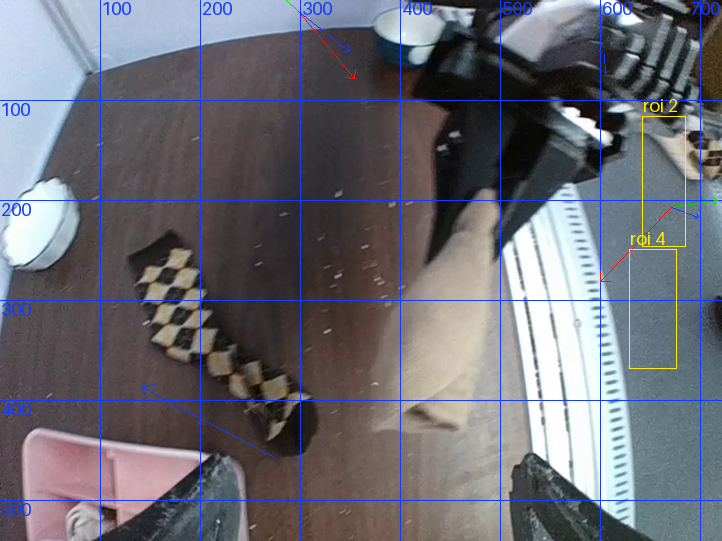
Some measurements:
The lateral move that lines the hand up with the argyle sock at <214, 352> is 6.2 inches to the left.
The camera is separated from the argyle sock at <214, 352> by 13.8 inches.
